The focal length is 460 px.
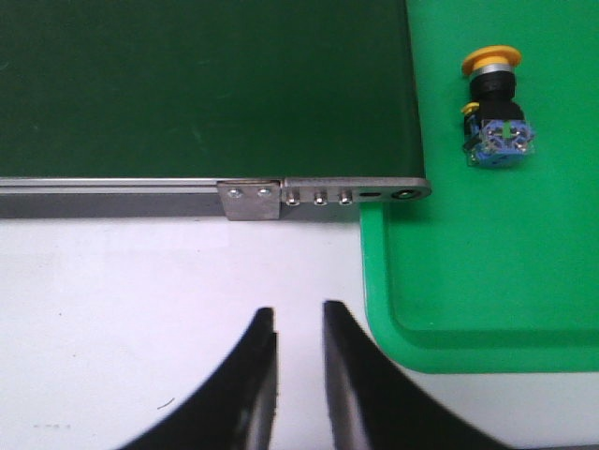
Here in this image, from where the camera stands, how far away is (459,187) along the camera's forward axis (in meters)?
0.316

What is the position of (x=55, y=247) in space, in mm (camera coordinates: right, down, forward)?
(-150, 20, 290)

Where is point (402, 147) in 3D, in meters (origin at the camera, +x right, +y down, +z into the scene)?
(0.057, -0.036, 0.249)

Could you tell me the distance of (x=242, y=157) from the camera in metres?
0.241

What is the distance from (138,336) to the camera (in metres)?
0.278

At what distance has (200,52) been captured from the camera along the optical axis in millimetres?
256

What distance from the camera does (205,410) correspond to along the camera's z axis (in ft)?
0.232

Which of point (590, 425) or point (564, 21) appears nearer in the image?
point (590, 425)

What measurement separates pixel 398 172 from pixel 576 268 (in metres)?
0.155

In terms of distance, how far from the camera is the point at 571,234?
1.024ft

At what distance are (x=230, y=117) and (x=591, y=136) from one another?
0.263 meters

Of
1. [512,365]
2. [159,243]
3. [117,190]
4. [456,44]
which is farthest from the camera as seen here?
[456,44]

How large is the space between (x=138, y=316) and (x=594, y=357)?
27.0cm

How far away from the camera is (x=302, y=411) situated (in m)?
0.273

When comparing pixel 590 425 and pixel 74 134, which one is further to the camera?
pixel 590 425

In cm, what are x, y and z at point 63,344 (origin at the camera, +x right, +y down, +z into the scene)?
(-13.7, 7.7, 27.4)

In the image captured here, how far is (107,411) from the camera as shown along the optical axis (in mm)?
265

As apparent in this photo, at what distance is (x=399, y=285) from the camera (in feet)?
0.969

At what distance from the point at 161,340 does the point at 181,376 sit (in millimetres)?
24

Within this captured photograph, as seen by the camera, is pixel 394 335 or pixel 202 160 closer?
pixel 202 160

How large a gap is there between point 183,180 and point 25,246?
0.128 meters

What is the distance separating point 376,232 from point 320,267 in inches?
1.75

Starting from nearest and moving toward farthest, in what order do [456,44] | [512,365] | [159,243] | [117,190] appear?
[117,190], [512,365], [159,243], [456,44]
